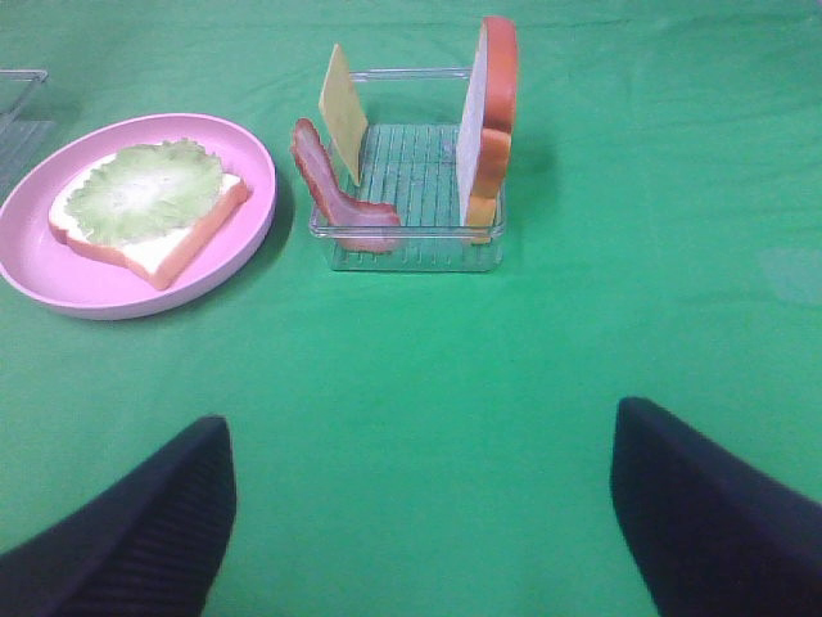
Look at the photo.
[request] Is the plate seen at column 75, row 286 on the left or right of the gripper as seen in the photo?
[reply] left
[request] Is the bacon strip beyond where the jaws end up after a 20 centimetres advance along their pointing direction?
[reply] yes
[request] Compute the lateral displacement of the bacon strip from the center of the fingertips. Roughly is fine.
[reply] 5 centimetres to the left
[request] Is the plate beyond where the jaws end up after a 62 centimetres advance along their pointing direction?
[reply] no
